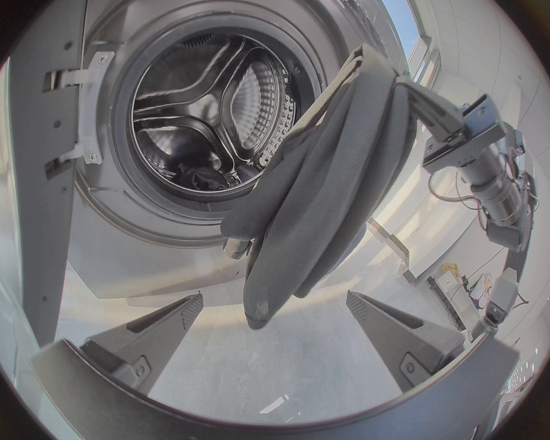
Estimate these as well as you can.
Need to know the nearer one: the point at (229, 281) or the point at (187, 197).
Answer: The point at (187, 197)
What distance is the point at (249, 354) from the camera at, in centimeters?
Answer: Approx. 35.4 centimeters
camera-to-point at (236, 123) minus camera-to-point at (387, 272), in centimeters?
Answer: Approx. -77.3 centimeters
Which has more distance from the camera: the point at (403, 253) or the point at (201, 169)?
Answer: The point at (403, 253)
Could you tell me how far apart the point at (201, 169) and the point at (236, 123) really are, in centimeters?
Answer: Approx. 21.2 centimeters
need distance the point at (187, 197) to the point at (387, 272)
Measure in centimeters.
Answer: Approx. 163.4 centimeters
